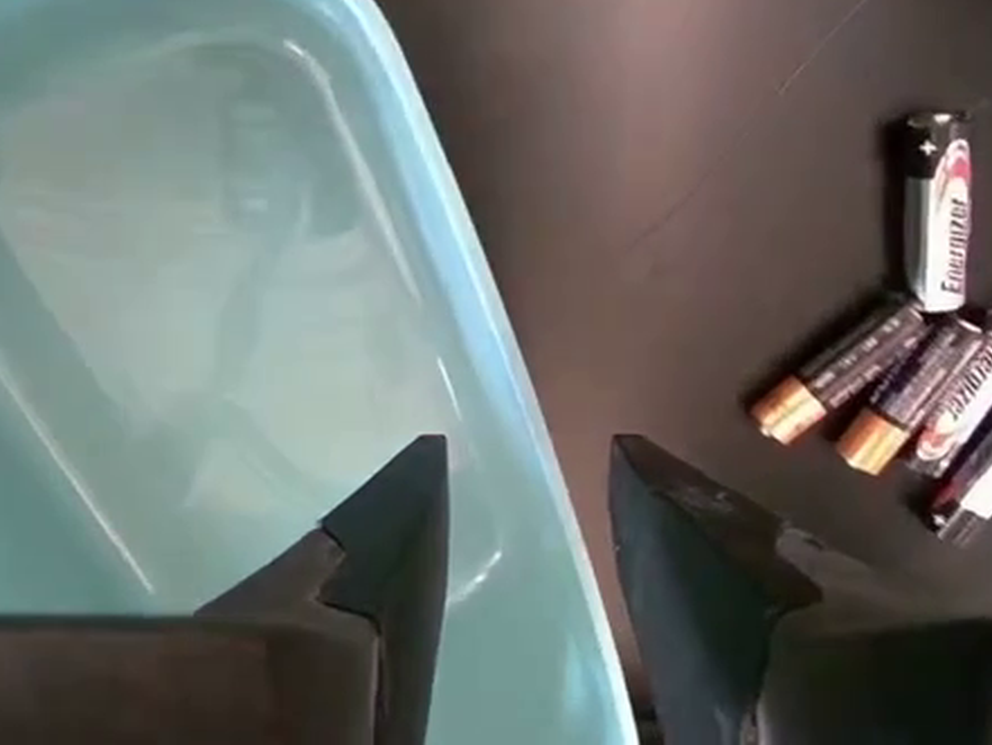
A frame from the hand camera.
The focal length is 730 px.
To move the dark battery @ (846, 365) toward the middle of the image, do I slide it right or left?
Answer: Left
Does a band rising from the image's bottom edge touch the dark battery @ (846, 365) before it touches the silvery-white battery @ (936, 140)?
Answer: Yes
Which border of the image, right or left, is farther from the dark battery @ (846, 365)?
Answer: Left
